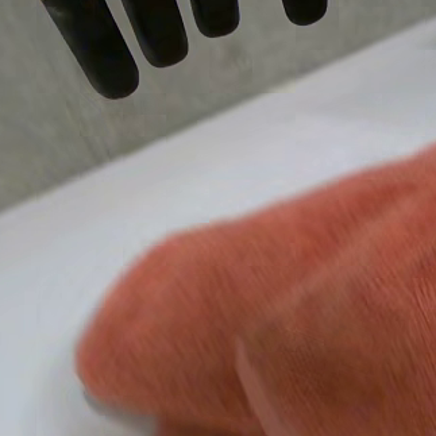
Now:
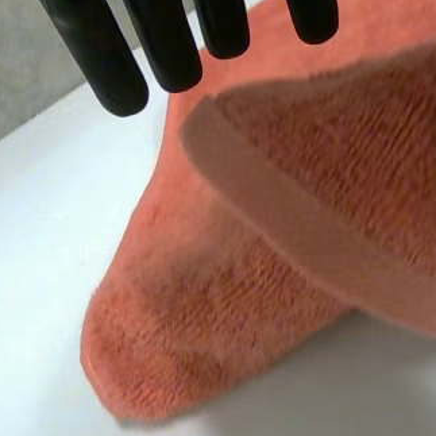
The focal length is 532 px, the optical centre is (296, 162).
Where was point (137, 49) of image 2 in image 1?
[36, 198]
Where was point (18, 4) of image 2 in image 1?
out of view
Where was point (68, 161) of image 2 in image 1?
out of view
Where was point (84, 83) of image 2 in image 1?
out of view
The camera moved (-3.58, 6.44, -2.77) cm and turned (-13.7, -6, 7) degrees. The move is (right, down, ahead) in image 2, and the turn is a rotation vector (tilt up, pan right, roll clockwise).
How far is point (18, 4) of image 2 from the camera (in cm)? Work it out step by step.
Same point in image 1: out of view, so can't triangulate
Depth ≈ 57.8 cm
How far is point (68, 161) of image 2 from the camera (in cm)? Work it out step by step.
Same point in image 1: out of view, so can't triangulate
Depth ≈ 44.0 cm
